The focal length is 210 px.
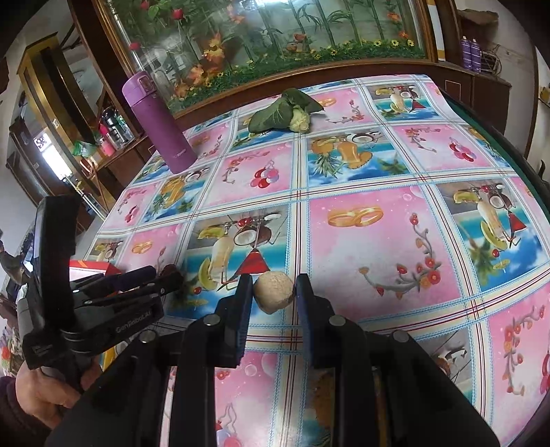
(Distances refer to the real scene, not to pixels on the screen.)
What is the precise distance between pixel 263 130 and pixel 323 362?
397 mm

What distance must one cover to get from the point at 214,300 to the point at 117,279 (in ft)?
0.36

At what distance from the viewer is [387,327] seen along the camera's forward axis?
122 mm

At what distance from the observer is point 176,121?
1187 mm

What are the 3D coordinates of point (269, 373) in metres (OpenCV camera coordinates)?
(-0.004, 0.107, 0.125)

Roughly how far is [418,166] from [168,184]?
1.395ft

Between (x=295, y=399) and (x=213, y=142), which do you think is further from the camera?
(x=213, y=142)

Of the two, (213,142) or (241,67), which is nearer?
(213,142)

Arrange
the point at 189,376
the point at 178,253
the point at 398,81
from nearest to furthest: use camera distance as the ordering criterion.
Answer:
the point at 189,376, the point at 178,253, the point at 398,81

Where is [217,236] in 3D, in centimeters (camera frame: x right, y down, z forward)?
(-6.5, 1.5, 23.5)

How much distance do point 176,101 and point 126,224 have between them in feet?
3.95

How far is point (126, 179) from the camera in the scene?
4.632 ft

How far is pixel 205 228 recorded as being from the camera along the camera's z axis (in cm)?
25.1

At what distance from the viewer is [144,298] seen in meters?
0.13

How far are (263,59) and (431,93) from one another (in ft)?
3.36

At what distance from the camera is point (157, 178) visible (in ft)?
1.42

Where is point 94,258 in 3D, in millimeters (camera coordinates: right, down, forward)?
(-356, 68, 304)

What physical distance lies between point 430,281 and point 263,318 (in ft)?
0.45

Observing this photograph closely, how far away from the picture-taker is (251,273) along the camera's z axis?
189 millimetres

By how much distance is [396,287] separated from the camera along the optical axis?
0.453 feet

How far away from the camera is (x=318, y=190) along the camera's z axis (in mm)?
232

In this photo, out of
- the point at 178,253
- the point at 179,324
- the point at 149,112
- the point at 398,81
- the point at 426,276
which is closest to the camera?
the point at 426,276

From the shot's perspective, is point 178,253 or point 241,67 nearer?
point 178,253
